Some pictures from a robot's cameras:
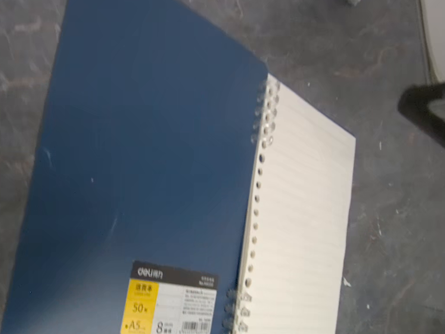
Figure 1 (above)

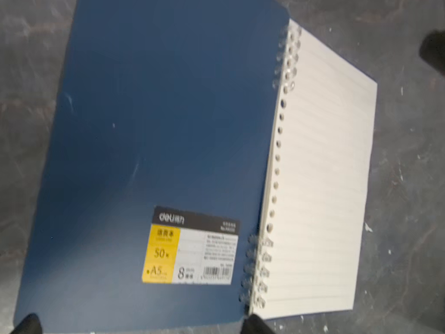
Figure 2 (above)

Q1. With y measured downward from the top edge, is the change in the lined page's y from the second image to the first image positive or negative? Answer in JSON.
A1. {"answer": "positive"}

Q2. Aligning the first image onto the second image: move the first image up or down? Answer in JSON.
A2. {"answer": "up"}

